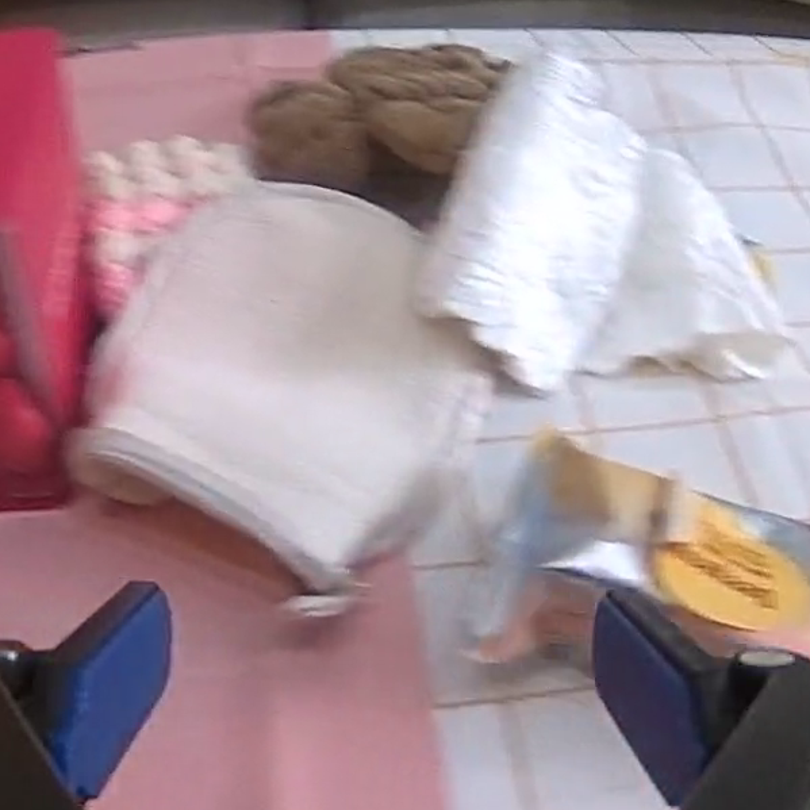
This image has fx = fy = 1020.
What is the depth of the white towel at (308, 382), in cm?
35.4
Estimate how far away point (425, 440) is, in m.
0.34
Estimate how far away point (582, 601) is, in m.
0.26
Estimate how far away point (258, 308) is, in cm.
35.0
